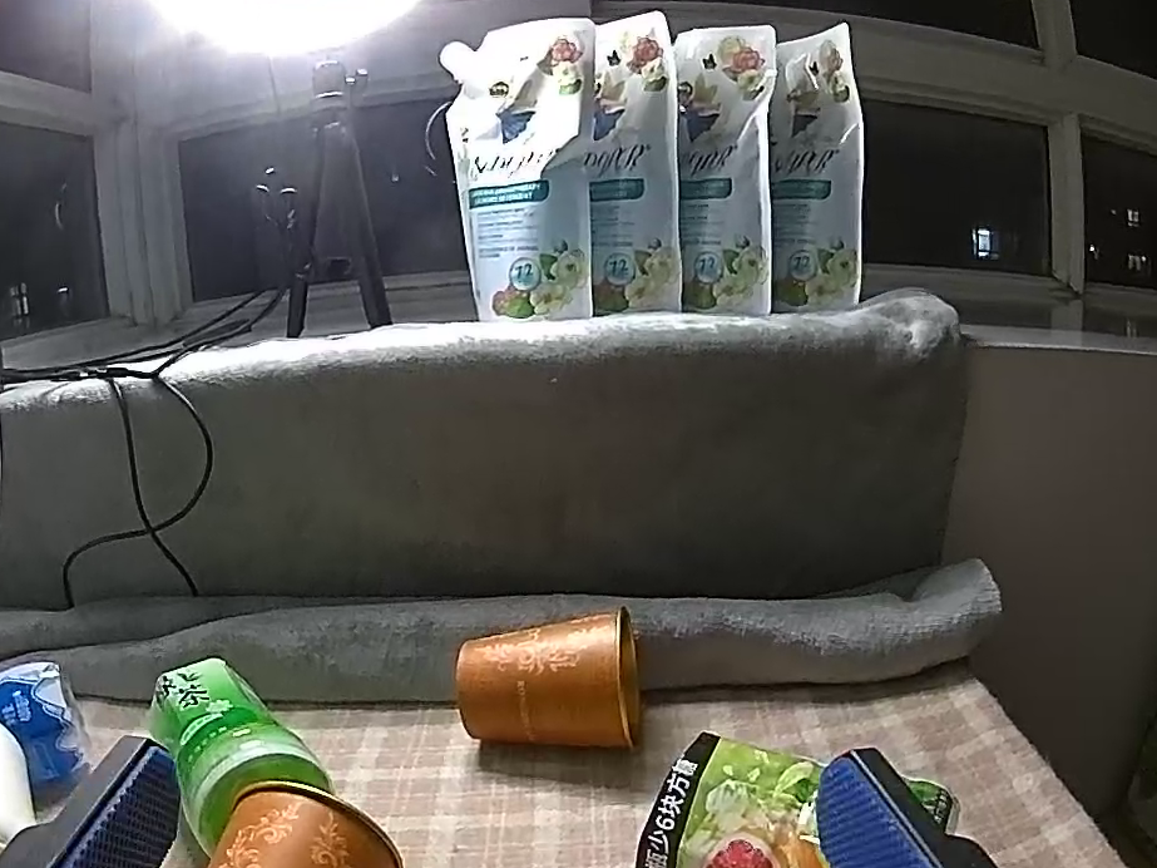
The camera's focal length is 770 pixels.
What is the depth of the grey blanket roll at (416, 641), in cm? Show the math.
True span ≈ 5.9 cm
Edge pixels: (414, 599), (419, 703)
Apparent span = √((419 - 414)² + (703 - 599)²) = 104 px
Distance = focal length × true span / apparent span = 770 × 5.9 / 104 = 43.7 cm
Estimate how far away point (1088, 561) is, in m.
0.432
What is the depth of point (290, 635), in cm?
43.3
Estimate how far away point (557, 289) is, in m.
0.503
